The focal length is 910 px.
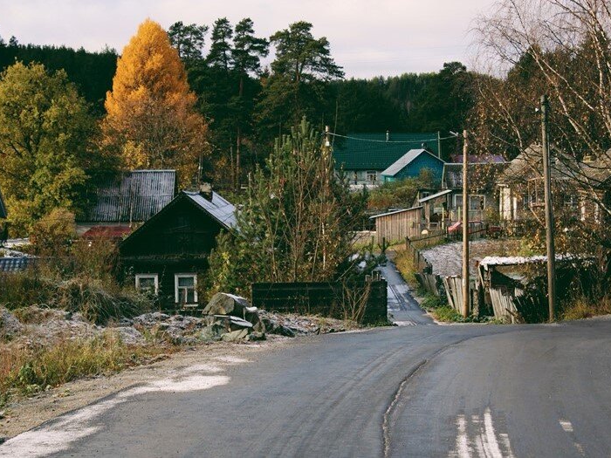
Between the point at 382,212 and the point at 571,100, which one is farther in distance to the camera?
the point at 382,212

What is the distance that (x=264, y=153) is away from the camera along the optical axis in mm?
76024

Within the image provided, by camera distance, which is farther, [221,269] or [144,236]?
[144,236]

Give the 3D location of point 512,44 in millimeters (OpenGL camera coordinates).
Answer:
(6046, 5374, -26220)

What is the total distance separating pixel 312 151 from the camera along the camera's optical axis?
86.2ft

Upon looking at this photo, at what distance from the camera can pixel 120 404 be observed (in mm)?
11002

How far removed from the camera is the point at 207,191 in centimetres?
4377

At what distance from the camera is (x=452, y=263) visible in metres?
48.6

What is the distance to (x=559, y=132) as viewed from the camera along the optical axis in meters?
29.5

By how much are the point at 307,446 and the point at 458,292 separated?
85.5ft

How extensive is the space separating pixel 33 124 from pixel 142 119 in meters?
15.6

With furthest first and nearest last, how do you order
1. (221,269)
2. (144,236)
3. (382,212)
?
(382,212)
(144,236)
(221,269)

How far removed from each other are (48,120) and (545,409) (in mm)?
48727

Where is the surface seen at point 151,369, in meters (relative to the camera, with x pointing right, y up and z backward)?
(-2.34, -2.13, -13.87)

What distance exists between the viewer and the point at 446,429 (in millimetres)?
9539

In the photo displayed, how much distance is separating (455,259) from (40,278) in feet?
109

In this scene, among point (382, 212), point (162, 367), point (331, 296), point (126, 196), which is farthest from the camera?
point (382, 212)

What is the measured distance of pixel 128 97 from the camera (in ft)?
245

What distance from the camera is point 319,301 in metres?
23.6

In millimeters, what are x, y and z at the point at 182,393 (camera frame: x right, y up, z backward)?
(-1575, -2121, -11734)

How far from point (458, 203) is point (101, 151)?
26158mm

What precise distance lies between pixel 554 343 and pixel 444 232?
136ft

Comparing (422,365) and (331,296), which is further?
(331,296)
